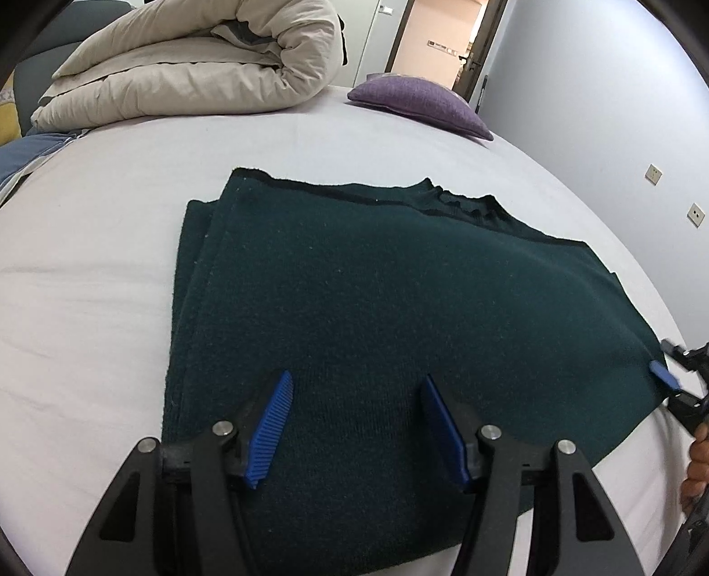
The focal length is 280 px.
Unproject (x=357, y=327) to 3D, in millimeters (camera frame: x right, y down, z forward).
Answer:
(1, 18, 126)

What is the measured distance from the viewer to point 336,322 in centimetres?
12.5

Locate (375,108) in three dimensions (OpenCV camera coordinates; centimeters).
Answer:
(5.7, -50.2, 64.4)

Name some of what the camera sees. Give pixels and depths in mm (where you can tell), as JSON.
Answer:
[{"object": "dark green knit garment", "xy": [354, 308], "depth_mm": 132}, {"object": "white bed", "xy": [84, 286]}, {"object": "purple cushion", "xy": [422, 105], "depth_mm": 600}, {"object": "wall", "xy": [626, 127]}, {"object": "doorway", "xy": [440, 33]}, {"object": "rolled beige duvet", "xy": [196, 65]}]

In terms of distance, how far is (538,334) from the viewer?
5.78 inches

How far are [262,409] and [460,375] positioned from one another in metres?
0.09

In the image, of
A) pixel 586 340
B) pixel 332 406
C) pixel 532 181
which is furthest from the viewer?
pixel 532 181

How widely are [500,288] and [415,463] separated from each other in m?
0.13

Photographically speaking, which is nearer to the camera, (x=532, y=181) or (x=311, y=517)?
(x=311, y=517)

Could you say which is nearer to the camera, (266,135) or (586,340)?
(586,340)

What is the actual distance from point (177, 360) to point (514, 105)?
7.749ft

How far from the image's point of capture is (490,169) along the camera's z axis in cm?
46.6

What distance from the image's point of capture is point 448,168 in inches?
15.25

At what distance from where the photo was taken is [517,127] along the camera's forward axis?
1.48 metres

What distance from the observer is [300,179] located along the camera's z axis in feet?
0.81

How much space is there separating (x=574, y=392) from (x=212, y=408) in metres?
0.20

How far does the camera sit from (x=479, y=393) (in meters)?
0.11

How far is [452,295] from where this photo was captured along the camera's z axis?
0.494 feet
